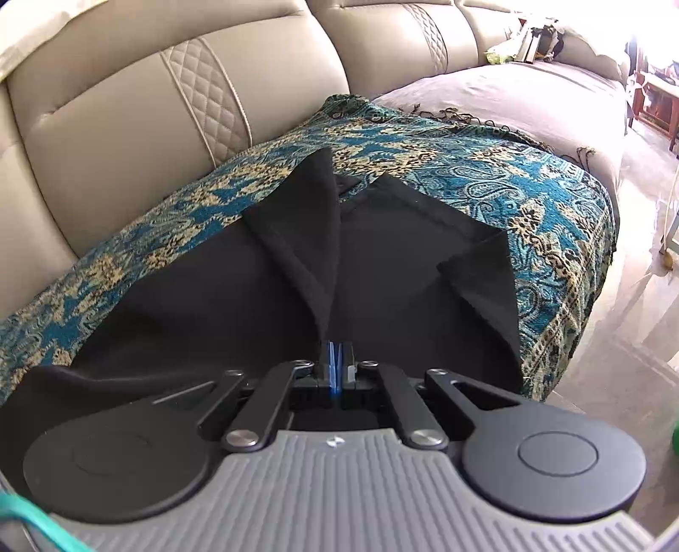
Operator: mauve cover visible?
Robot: yep
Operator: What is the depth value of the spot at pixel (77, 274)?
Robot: 29.7 cm
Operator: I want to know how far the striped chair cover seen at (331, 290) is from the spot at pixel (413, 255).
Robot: No striped chair cover in view, so I can't say.
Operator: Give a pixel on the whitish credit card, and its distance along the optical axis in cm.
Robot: I'd need a view that shows the whitish credit card, and this one doesn't.
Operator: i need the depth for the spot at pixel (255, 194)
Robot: 31.7 cm
